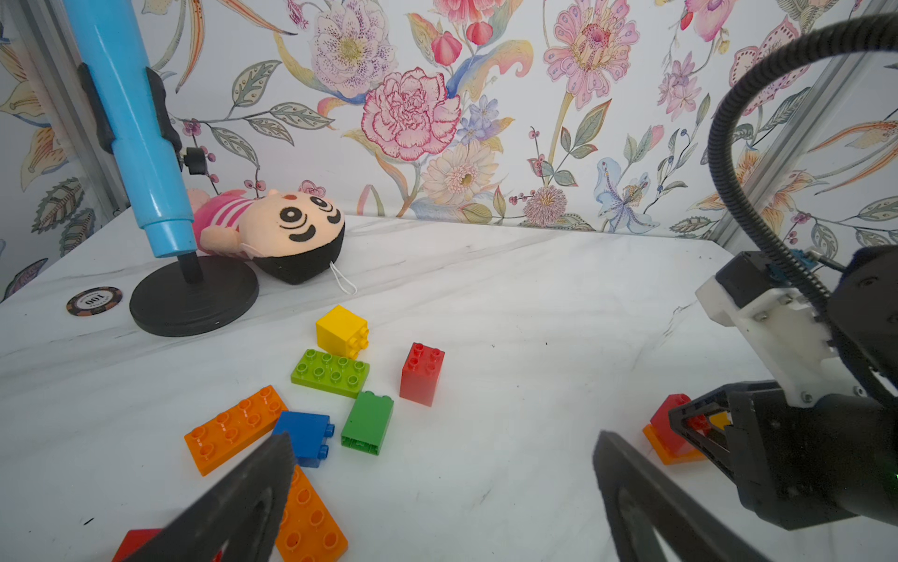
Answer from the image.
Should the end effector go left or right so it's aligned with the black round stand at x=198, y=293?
left
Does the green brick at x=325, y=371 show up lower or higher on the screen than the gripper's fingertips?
higher
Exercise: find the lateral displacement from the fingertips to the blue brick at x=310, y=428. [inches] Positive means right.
-4.1
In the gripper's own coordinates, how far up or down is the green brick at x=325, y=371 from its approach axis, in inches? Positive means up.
-4.6
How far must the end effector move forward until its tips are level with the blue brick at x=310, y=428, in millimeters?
104
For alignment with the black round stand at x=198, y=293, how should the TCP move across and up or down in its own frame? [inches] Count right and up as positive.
-10.0, -3.0
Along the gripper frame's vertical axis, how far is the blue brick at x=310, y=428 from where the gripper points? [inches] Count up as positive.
-4.8
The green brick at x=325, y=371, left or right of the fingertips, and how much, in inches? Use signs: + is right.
-4.3
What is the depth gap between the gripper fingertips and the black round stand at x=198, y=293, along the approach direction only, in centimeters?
21.9
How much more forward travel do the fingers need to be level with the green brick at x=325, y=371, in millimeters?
158
